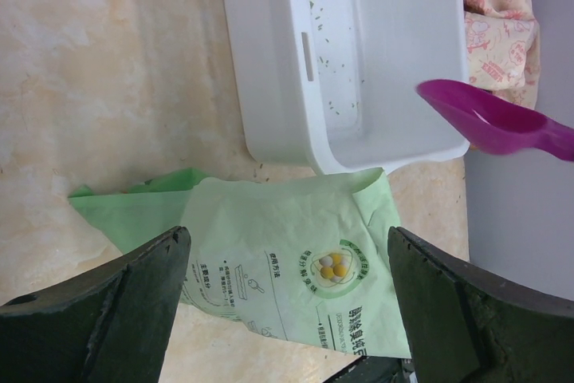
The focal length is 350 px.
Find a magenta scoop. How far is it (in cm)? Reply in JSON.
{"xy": [501, 127], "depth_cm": 31.5}
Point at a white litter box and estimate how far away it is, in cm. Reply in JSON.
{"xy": [335, 57], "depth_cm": 50.7}
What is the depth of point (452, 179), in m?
0.766
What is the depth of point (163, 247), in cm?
12.0
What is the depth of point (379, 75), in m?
0.544
